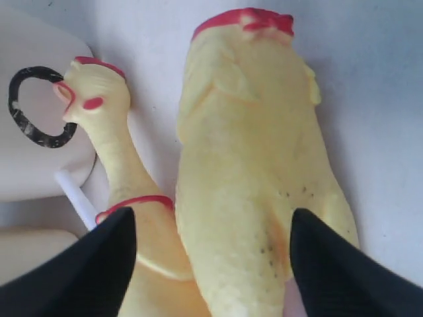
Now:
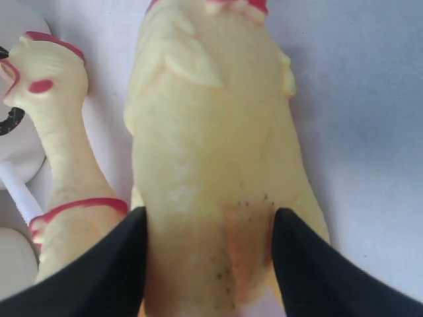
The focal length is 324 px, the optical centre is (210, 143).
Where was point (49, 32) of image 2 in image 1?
[91, 55]
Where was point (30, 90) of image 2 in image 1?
[84, 107]
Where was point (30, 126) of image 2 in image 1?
[83, 138]
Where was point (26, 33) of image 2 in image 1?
[75, 58]
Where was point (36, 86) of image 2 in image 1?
[88, 103]
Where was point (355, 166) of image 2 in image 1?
[372, 158]
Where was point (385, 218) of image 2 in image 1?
[400, 201]
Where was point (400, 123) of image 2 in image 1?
[409, 119]
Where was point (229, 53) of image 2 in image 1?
[259, 69]
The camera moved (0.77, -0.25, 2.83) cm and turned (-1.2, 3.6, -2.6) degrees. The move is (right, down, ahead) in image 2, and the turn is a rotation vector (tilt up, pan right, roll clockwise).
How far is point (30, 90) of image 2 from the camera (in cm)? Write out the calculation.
Match in image 1: (84, 107)
Lens distortion: small
Without the rotation = (84, 107) rotated by (1.2, -3.6, 2.6) degrees = (62, 93)
Shift in x = 62 - 30 = 32 px
Pixels from centre = 62 - 210 = -148 px
Depth = (focal length × move right - pixels from centre × move ahead) / shift = (324 × 0.77 - (-148) × 2.83) / 32 = (249.48 - (-418.84)) / 32 = 668.32 / 32 = 20.9 cm
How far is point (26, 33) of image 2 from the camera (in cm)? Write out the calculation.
Match in image 1: (75, 58)
Lens distortion: small
Without the rotation = (75, 58) rotated by (1.2, -3.6, 2.6) degrees = (54, 41)
Shift in x = 54 - 26 = 28 px
Pixels from centre = 54 - 210 = -156 px
Depth = (focal length × move right - pixels from centre × move ahead) / shift = (324 × 0.77 - (-156) × 2.83) / 28 = (249.48 - (-441.48)) / 28 = 690.96 / 28 = 24.7 cm
